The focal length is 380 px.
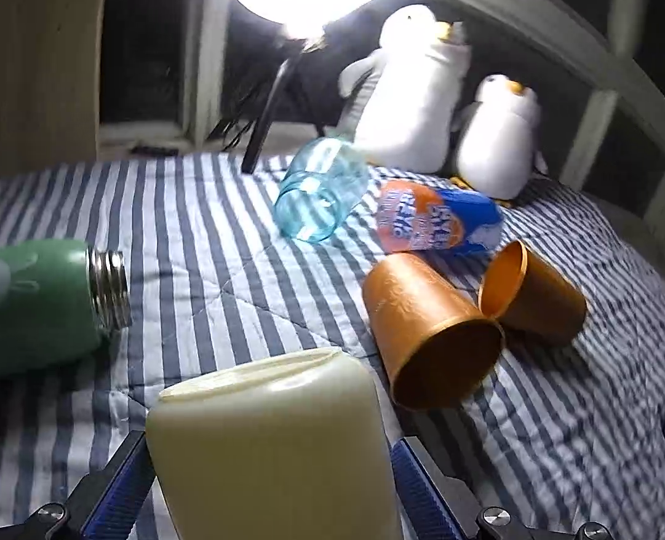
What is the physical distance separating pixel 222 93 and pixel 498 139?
1.368 feet

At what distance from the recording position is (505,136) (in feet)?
1.690

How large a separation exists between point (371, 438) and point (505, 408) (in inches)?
7.42

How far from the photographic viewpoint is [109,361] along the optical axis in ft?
0.626

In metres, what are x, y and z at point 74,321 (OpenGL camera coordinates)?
(-0.132, -0.023, -0.162)

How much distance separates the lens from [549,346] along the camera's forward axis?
306 millimetres

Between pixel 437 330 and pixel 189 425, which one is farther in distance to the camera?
pixel 437 330

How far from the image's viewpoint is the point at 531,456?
208 mm

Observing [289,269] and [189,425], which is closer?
[189,425]

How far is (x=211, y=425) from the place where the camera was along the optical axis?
0.253 ft

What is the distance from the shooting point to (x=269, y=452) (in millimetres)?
77

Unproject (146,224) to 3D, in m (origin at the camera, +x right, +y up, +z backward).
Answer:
(-0.165, 0.046, -0.313)

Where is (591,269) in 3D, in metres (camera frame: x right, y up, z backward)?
(0.370, 0.019, -0.449)

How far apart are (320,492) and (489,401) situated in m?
0.200

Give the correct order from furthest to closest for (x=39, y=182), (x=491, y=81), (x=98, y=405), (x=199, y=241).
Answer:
(x=491, y=81)
(x=39, y=182)
(x=199, y=241)
(x=98, y=405)

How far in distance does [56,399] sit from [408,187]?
0.311 metres

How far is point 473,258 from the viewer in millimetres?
390

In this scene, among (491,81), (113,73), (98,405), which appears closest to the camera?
(98,405)

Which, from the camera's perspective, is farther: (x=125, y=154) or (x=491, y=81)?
(x=491, y=81)

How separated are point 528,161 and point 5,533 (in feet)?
2.194

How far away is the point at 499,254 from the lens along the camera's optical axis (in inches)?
12.76

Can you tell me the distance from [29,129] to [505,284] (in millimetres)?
543

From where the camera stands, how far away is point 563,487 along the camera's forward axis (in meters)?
0.190
